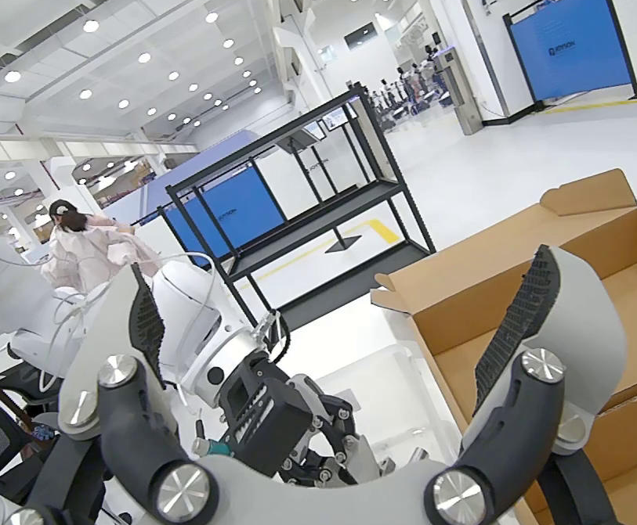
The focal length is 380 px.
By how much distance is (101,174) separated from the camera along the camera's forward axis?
5.838 meters

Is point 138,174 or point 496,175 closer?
point 496,175

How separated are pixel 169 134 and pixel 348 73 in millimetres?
2997

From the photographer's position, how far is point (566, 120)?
337.0cm

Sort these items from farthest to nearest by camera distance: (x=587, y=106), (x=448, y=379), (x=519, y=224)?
(x=587, y=106) > (x=519, y=224) > (x=448, y=379)

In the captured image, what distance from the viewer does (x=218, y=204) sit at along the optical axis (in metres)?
3.640

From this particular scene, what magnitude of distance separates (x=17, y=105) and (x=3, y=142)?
53.6 cm

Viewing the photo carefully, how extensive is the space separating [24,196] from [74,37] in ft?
7.693

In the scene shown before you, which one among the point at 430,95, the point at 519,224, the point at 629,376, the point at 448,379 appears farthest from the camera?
the point at 430,95

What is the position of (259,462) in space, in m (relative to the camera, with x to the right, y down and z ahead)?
(-0.037, 0.121, 0.238)

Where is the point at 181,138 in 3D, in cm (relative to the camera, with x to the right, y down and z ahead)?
(-221.4, -192.4, 602.0)

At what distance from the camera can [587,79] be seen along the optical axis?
3404 millimetres

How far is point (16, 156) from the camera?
5166 mm

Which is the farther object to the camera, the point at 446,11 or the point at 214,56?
the point at 214,56

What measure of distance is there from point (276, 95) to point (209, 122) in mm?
1129

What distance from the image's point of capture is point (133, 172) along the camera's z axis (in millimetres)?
5881

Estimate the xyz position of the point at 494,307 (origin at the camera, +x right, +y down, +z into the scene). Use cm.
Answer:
(21.4, 5.9, 46.8)

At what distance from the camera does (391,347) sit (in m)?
0.385

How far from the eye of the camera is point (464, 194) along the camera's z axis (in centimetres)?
306.8

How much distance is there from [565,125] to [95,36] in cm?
554.1

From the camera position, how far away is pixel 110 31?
15.619 feet

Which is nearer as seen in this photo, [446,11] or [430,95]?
[446,11]

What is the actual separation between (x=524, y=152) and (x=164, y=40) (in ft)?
17.350
